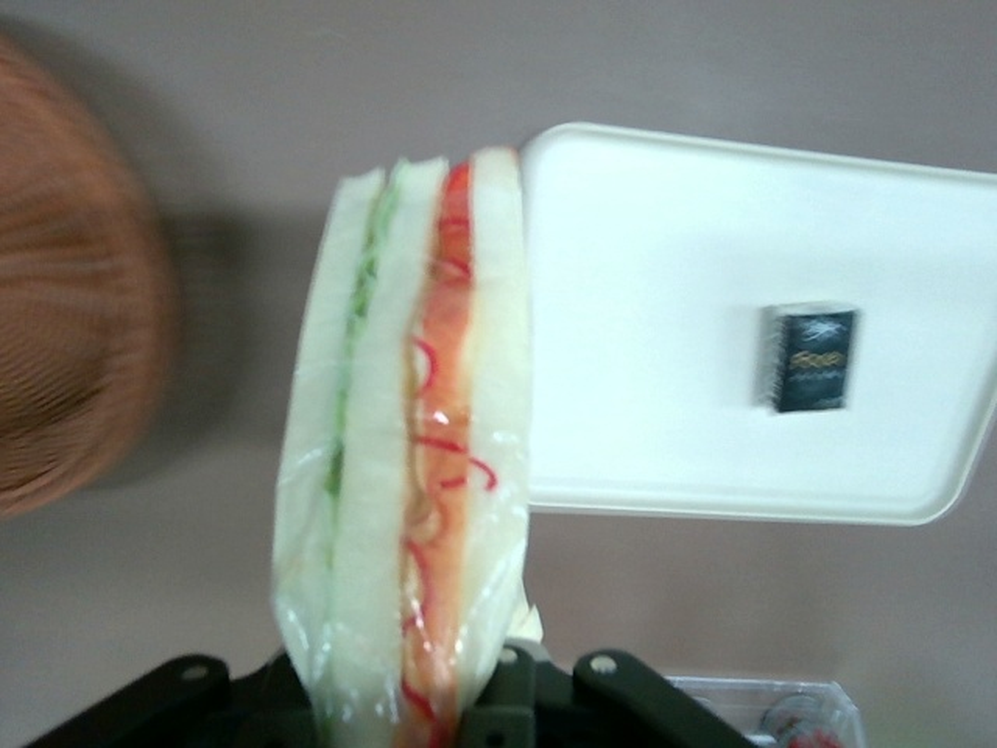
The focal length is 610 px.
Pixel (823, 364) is 0.024 m above the work surface.
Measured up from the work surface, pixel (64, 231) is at 0.016 m.
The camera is 0.398 m above the work surface.
